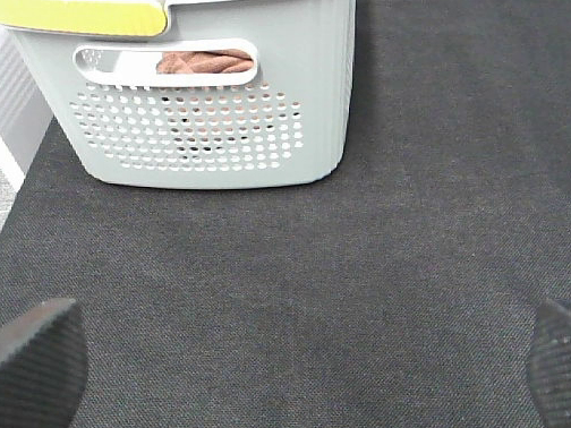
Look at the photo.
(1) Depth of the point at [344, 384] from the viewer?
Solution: Estimated at 36.0 centimetres.
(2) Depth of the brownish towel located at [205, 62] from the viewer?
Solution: Estimated at 44.2 centimetres.
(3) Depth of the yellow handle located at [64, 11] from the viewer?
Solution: Estimated at 32.8 centimetres.
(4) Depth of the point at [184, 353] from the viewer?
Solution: Estimated at 38.5 centimetres.
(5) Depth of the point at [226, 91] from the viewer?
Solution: Estimated at 37.7 centimetres.
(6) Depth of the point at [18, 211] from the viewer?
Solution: Estimated at 48.1 centimetres.
